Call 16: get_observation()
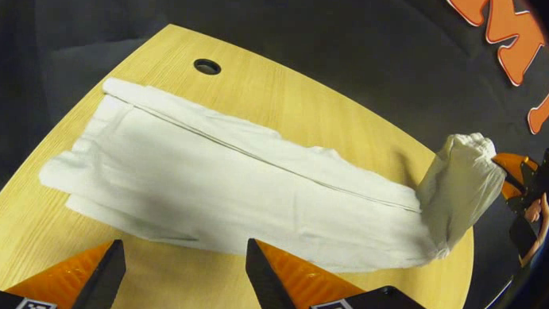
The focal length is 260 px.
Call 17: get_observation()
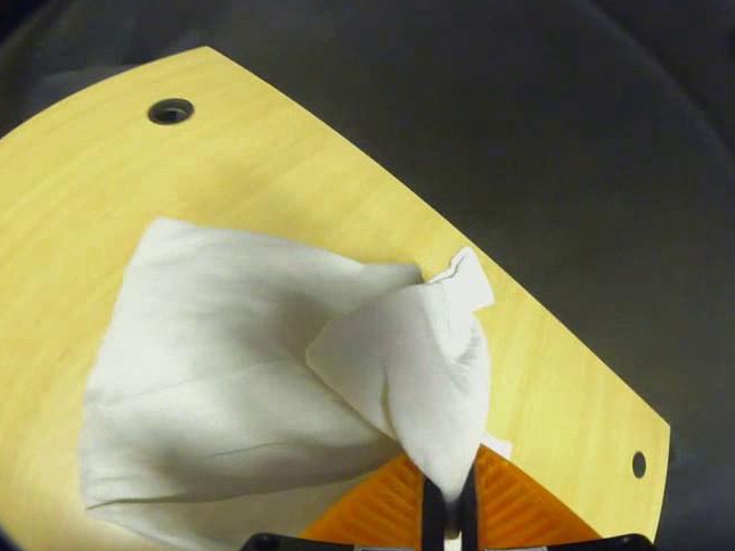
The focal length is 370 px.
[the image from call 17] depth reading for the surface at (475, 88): 248 millimeters
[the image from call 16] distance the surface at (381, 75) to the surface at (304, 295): 574 millimeters
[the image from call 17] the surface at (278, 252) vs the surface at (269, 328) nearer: The surface at (269, 328)
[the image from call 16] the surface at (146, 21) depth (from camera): 457 millimeters
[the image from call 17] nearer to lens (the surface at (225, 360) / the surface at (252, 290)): The surface at (225, 360)
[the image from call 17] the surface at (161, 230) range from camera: 237 millimeters
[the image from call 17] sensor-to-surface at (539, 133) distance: 248 millimeters
